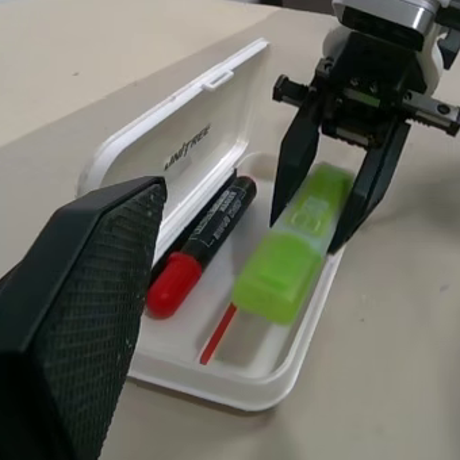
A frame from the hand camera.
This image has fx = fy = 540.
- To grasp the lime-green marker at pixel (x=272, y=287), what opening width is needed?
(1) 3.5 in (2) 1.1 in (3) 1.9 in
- (2)
